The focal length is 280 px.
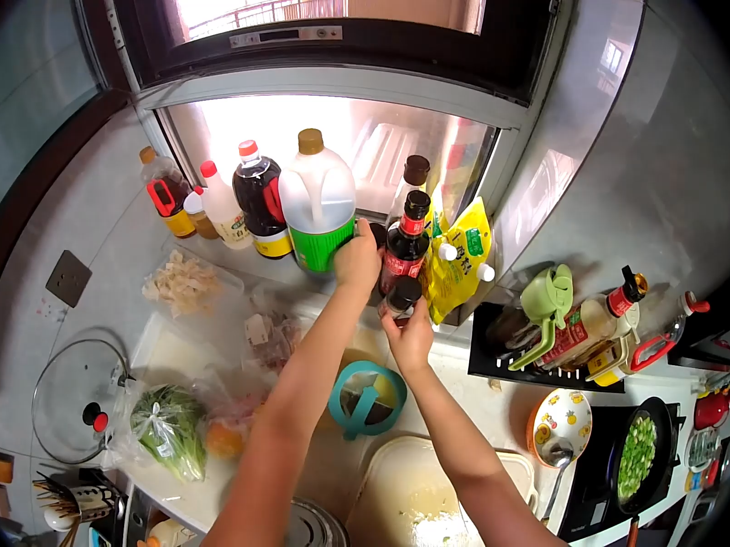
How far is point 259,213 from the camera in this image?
475mm

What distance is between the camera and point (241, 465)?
24.4 centimetres

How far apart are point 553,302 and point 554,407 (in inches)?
19.19

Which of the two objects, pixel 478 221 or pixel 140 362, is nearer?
pixel 478 221

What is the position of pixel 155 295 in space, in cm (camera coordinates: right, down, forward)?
(-44.4, 4.6, 47.5)

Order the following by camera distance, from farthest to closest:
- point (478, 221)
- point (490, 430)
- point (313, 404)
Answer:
point (490, 430)
point (478, 221)
point (313, 404)

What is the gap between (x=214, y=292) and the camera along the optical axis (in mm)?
507

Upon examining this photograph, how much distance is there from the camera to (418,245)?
0.41 metres

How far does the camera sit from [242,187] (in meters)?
0.43

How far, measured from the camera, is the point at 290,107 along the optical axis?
1898 mm

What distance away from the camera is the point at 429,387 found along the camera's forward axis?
39.3 cm

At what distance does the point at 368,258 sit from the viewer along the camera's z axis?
16.94 inches

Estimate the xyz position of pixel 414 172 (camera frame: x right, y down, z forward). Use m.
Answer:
(0.070, -0.141, 0.371)

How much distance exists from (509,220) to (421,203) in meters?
0.15

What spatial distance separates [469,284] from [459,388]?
1.079 ft

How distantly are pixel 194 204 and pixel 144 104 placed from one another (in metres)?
0.27

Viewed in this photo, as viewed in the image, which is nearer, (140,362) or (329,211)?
(329,211)

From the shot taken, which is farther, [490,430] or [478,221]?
[490,430]

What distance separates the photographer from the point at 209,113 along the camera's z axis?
183.1 centimetres

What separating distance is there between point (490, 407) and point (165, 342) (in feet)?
2.87

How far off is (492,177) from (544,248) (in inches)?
6.43

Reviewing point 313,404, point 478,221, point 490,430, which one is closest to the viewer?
point 313,404

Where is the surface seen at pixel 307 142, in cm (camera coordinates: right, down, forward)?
(-7.5, -17.6, 34.1)
